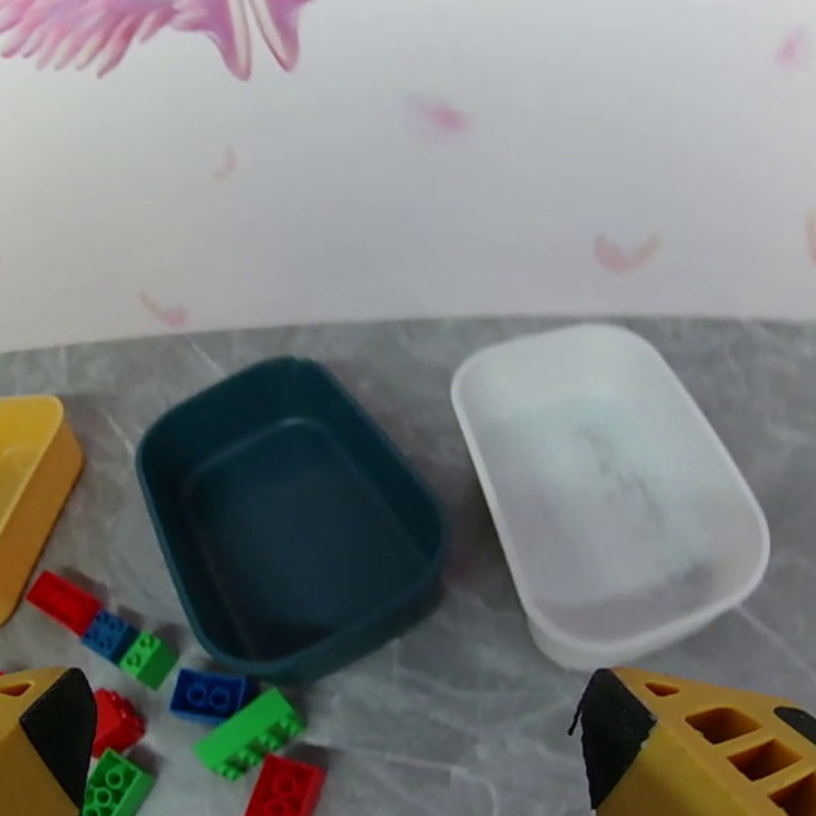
Moving the white tray located at (x=633, y=530) the least distance sideways to touch a side border, which border, left or right, would it touch?
Answer:
right
With respect to the small green brick located at (x=147, y=661), does a leftward slide of the gripper in the camera image move it away from it or toward it?
Answer:
toward it
